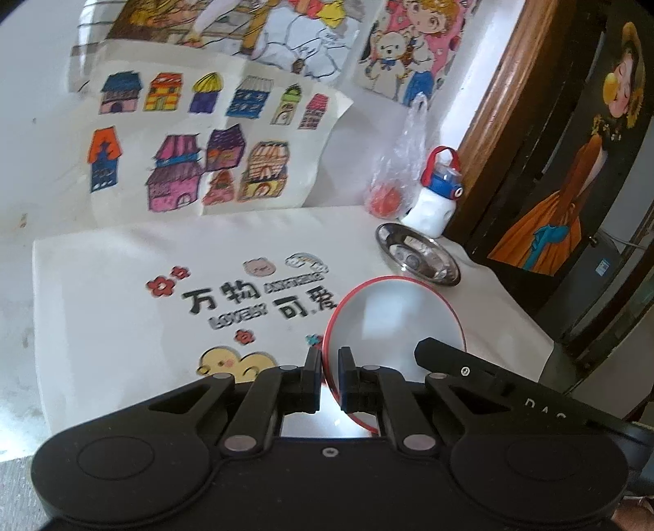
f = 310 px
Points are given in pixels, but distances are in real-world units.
* **the spot at pixel (132, 167) to the spot at pixel (431, 309) dist:** 36.0 cm
* **depth to the spot at pixel (132, 167):** 29.7 cm
* **measured distance the spot at pixel (324, 314) to the spot at pixel (586, 319):** 249.9 cm
* **depth gap the spot at pixel (307, 159) vs the spot at pixel (431, 309):** 30.7 cm
* **farther one between the spot at pixel (472, 139) and the spot at pixel (324, 314):** The spot at pixel (472, 139)
* **the spot at pixel (586, 319) camera distance:** 177.2 cm
* **the spot at pixel (150, 276) ↔ the spot at pixel (472, 139) distance:** 68.9 cm
